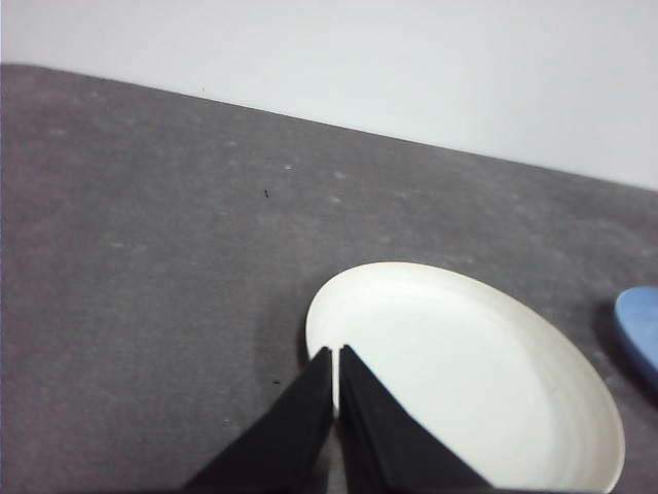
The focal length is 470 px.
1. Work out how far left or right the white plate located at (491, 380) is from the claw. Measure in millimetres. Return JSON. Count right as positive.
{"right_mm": 104}
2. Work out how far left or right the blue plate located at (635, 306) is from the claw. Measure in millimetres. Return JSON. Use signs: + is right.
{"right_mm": 279}
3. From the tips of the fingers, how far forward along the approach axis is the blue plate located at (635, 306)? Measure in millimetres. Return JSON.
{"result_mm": 287}
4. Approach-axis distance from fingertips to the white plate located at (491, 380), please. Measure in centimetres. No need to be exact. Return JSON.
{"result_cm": 16}
